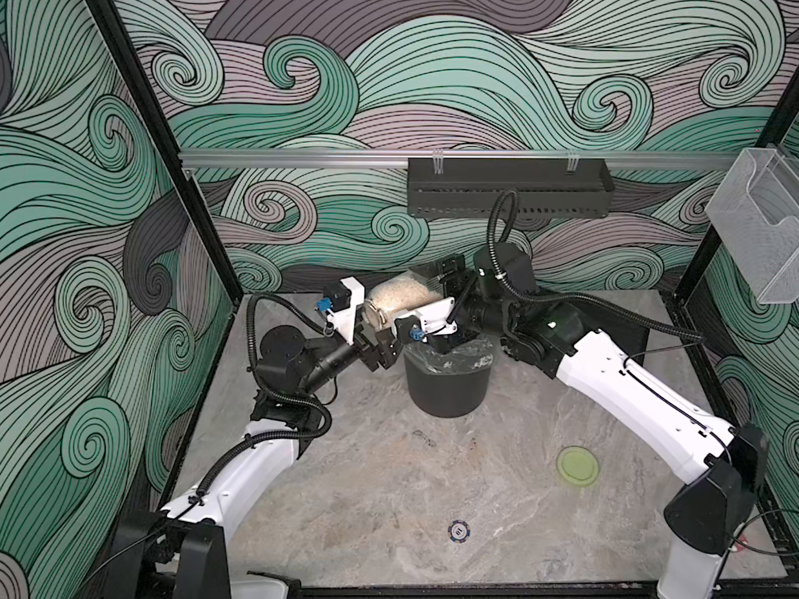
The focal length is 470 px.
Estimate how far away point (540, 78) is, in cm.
86.6
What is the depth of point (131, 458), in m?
0.863
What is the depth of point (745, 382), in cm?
104.0
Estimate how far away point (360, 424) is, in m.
0.993
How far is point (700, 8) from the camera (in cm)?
77.5
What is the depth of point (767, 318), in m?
0.969
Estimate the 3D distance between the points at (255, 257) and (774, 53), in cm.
116.2
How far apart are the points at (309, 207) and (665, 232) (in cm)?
85.2
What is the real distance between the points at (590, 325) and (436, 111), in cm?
57.2
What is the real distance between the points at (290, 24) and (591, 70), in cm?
53.7
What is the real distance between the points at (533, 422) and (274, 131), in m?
0.806
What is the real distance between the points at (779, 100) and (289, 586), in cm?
118.5
